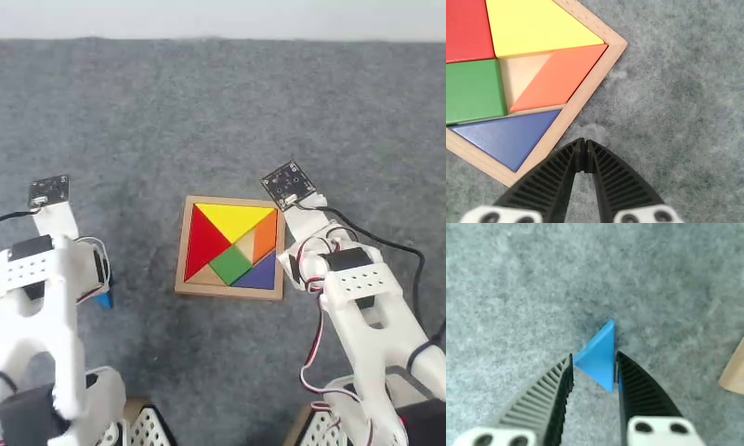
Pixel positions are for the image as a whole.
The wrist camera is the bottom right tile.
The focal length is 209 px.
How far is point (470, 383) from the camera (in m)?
0.14
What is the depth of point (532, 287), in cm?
12.1
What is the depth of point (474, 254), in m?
0.12
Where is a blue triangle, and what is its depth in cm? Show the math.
Pixel: (599, 355)
Edge pixels: (574, 355), (614, 356)
Span in pixels = sqrt((614 - 574)^2 + (356 - 355)^2) = 40 px
Real span ≈ 2.6 cm
Depth = focal length * real span / span in pixels = 209 * 2.6 / 40 = 13.6 cm
